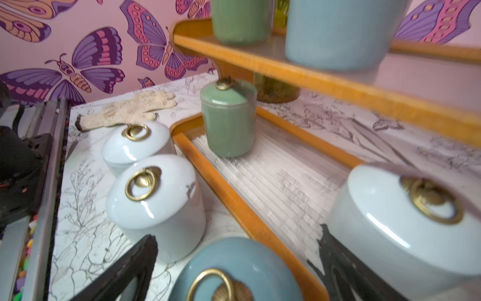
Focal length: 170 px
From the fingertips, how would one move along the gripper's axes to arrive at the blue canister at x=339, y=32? Right by 6.8 cm; up by 10.1 cm; forward by 7.1 cm.
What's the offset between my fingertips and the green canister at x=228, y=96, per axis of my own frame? Left by 1.2 cm; up by 4.7 cm; forward by 15.4 cm.
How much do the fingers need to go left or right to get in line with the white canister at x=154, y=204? Left by 6.4 cm.
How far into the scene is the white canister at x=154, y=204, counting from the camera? 12.9 cm.
